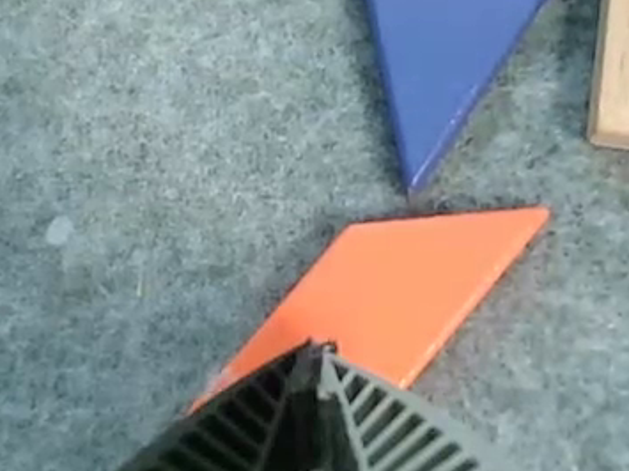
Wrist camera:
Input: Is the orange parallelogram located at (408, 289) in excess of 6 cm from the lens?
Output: Yes.
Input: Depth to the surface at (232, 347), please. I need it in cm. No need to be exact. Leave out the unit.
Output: 14
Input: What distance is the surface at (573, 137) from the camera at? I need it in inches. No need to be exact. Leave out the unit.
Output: 6
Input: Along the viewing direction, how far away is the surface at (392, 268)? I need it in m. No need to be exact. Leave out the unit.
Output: 0.13
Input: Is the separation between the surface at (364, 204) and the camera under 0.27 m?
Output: Yes.
